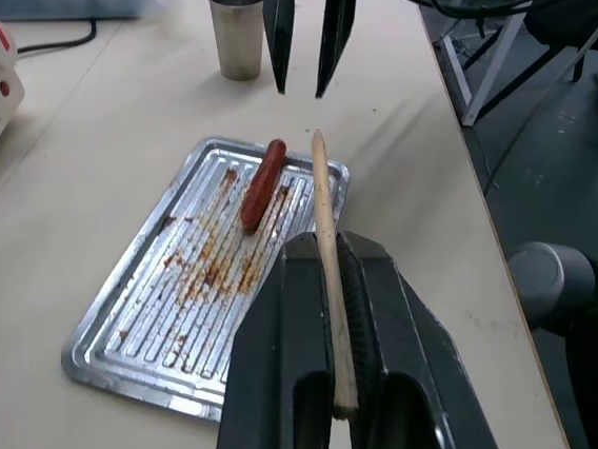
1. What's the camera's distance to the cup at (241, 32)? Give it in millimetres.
The camera is 421 millimetres from the cup at (241, 32).
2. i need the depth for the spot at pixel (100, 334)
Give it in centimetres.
I'd say 26.0 centimetres.
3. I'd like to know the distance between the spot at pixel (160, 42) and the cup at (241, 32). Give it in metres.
Roughly 0.149 metres in a straight line.
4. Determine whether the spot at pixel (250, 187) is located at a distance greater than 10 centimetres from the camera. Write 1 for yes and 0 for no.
1
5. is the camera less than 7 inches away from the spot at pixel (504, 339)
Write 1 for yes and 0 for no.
0
